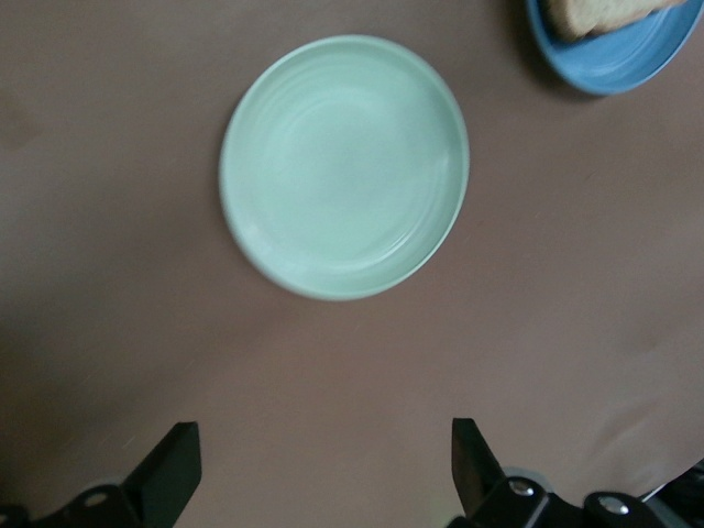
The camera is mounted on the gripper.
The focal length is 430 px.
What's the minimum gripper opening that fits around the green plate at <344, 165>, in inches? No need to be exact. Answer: Something like 8 inches.
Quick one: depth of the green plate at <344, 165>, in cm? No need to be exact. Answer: 35 centimetres from the camera.
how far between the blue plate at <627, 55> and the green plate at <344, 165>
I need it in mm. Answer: I'd say 290 millimetres.
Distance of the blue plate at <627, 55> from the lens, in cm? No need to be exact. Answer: Its depth is about 39 centimetres.
